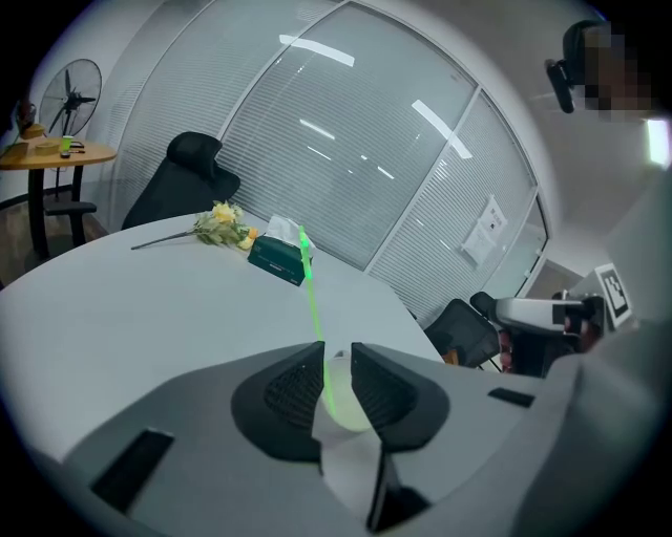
Compute the depth of pixel x=239, y=328 in camera coordinates. Round it. Say it as you would aloud.
Twenty-two centimetres.
Compute the depth of pixel x=274, y=172 in camera coordinates. Round it. Say it as you would aloud.
Sixty-nine centimetres.
Compute the depth of pixel x=443, y=293 in camera coordinates. Round it. Say it as you would aloud.
One hundred eight centimetres.
Compute the depth of pixel x=428, y=350 in camera coordinates. Round it. Say it as you would aloud.
Forty-eight centimetres.
Compute the depth of pixel x=195, y=336 in camera coordinates. Round it. Say it as you would aloud.
Sixteen centimetres.
Compute the depth of pixel x=330, y=290 in camera coordinates. Round it. Say it as you would aloud.
Fifty-one centimetres.
